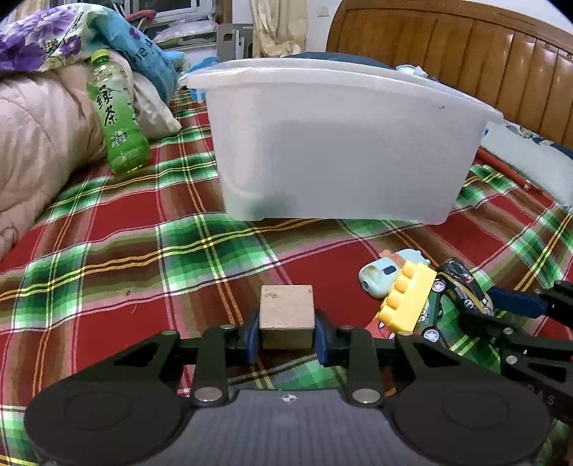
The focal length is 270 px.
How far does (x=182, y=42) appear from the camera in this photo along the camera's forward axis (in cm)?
140.3

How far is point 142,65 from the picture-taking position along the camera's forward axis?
356mm

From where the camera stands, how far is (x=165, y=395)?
55mm

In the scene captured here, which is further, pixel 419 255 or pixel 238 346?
pixel 419 255

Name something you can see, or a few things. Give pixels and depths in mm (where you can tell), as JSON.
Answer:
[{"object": "green tea bottle", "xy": [118, 115], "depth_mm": 270}, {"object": "wooden cube", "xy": [287, 312], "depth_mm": 129}, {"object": "white plastic bin", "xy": [340, 143], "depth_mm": 187}, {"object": "pink quilt", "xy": [36, 136]}]

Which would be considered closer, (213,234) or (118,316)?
(118,316)

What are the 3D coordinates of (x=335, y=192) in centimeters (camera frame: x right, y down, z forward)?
(4.2, -5.3, 22.2)

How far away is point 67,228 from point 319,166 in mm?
278

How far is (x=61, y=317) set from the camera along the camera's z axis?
149 mm

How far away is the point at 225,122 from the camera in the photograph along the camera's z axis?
0.173 meters

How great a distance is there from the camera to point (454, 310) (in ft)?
0.551

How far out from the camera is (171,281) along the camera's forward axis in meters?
0.183

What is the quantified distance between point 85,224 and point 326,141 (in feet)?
0.850

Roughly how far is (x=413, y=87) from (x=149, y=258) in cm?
24.0

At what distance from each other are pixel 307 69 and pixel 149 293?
0.615ft

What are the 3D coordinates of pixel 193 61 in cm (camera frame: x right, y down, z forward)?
(-69.7, -144.1, 152.5)

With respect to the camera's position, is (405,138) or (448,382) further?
(405,138)

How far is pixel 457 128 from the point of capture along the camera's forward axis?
168mm
